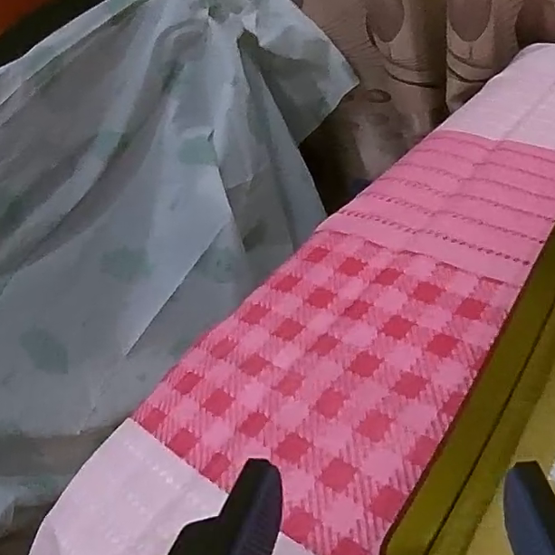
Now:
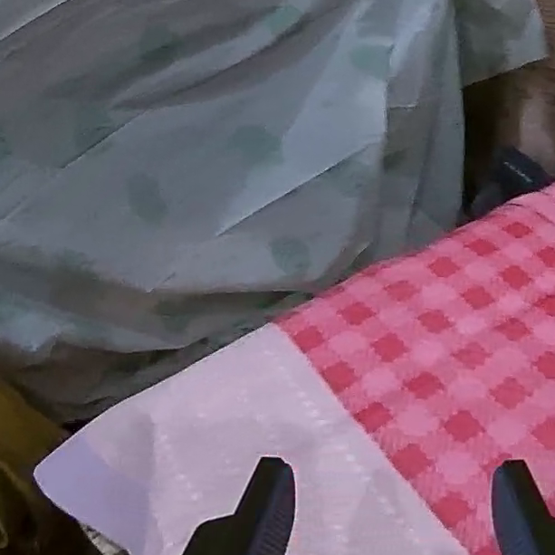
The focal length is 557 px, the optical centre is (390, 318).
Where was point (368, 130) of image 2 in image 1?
[217, 216]
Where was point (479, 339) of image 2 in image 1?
[295, 365]
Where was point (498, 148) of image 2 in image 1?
[349, 185]
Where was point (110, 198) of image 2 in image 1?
[14, 361]
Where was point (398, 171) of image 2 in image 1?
[265, 242]
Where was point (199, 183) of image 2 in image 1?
[87, 320]
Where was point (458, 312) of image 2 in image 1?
[273, 349]
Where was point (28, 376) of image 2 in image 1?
[4, 547]
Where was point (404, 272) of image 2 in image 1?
[224, 332]
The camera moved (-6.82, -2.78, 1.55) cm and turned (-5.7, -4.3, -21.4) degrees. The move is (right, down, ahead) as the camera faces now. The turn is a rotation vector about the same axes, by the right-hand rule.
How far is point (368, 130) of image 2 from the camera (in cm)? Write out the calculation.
Same point in image 1: (217, 216)
Lens distortion: too large to triangulate
Depth by eye ~ 63.6 cm
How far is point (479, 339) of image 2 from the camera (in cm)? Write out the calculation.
Same point in image 1: (295, 365)
Lens distortion: small
With the camera's turn undone = (295, 365) rotated by (5.7, 4.3, 21.4) degrees = (336, 281)
Disparity in x = 336 - 479 = -143 px
Pixels from centre = 336 - 390 = -54 px
Depth = (focal length * move right - pixels from centre * move ahead) / disparity = (557 * (-6.82) - (-54) * 1.55) / (-143) = (-3798.74 - (-83.7)) / (-143) = -3715.04 / (-143) = 26.0 cm
